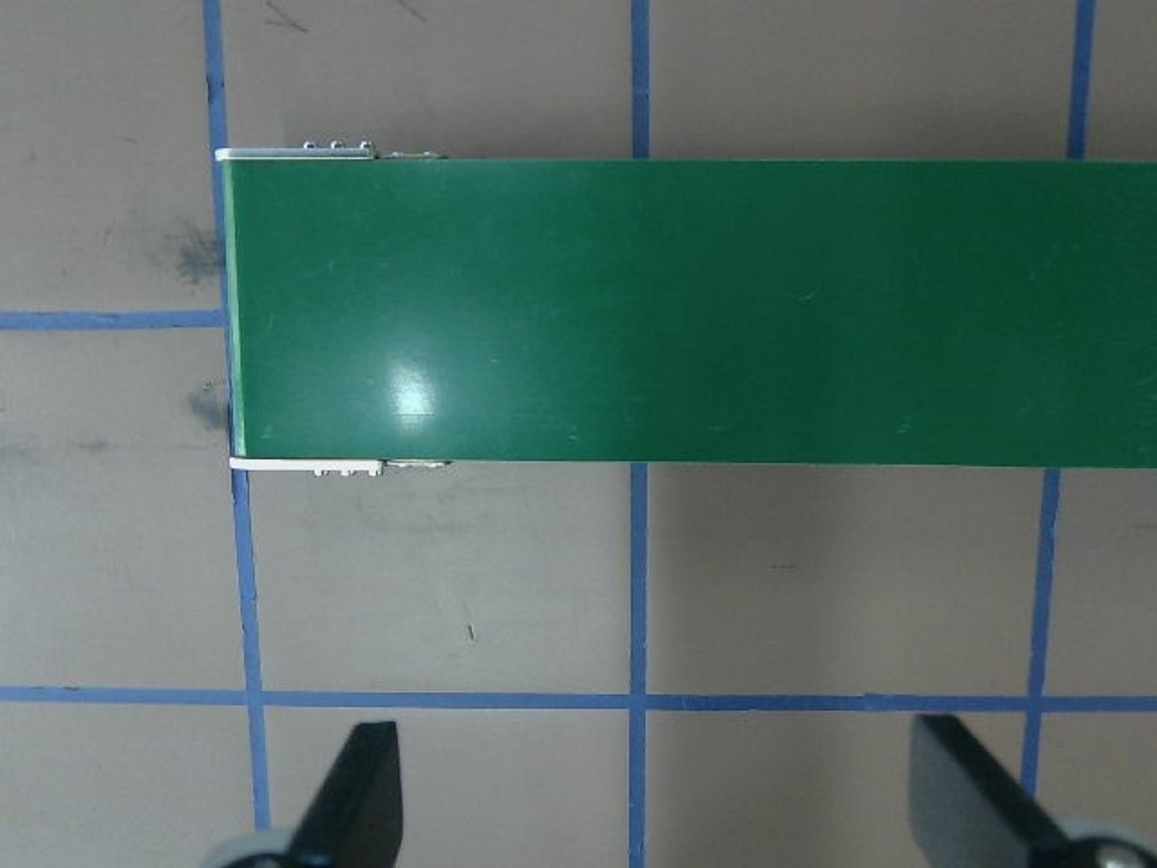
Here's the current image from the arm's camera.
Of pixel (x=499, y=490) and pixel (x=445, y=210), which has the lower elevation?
Pixel (x=499, y=490)

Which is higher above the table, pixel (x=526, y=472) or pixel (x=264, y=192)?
Pixel (x=264, y=192)

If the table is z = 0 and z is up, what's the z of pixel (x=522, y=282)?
6.8 cm

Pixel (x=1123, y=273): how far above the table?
6.6 cm

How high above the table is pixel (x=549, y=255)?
6.8 cm

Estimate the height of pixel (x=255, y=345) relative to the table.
6.8 cm

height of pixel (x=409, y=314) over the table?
6.8 cm

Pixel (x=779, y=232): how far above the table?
6.7 cm

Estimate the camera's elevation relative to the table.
49.4 cm

